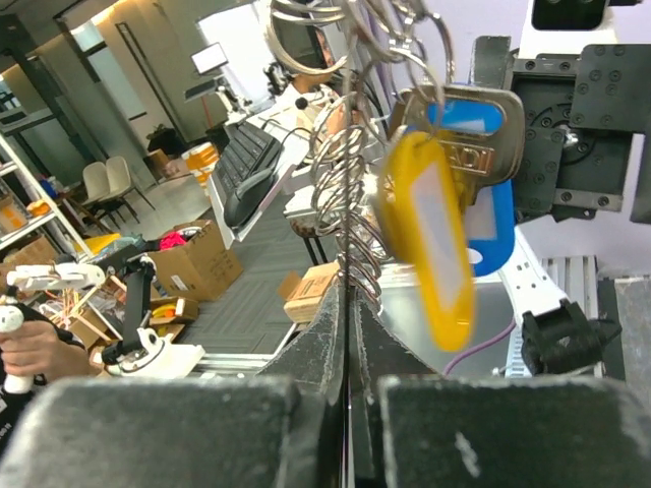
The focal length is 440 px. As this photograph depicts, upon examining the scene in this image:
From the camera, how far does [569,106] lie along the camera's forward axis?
0.839ft

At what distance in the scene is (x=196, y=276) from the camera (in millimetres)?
2991

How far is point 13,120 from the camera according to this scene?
4.95 meters

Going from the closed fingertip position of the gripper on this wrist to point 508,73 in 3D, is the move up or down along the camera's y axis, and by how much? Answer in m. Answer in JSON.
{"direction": "up", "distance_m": 0.119}

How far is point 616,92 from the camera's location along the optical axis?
237 millimetres

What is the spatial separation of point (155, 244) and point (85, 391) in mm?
3397

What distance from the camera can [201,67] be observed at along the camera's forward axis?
426.1 centimetres

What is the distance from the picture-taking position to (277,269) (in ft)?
10.14

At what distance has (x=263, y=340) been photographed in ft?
7.87

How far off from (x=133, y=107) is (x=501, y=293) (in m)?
5.64

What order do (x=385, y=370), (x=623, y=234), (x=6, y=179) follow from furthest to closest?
(x=6, y=179) > (x=623, y=234) > (x=385, y=370)

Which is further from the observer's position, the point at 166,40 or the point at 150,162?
the point at 150,162

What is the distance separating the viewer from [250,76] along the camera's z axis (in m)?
4.34

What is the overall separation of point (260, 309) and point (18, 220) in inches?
74.42

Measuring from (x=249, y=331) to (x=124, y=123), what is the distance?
408.2 cm

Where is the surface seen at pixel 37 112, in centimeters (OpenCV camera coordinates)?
(-322.4, -148.0, 509.9)

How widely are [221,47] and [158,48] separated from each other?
121.1 centimetres

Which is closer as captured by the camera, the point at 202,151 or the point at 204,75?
the point at 204,75

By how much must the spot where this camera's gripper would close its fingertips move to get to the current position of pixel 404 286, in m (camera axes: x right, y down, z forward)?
(0.163, 0.072, 0.781)

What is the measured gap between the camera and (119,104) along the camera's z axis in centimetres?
546.4

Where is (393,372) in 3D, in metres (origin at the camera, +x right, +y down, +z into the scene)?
(0.012, 0.023, 0.079)

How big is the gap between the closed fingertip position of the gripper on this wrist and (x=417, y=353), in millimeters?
645

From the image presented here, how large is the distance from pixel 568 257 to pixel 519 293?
0.34m

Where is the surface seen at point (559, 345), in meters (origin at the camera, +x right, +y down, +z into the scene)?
(0.270, 0.116, 0.484)

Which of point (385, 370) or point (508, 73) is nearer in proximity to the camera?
point (385, 370)

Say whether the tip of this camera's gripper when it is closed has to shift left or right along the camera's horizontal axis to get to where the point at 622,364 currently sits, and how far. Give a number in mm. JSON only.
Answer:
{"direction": "right", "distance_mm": 400}

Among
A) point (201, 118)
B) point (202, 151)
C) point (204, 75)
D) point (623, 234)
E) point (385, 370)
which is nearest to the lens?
point (385, 370)
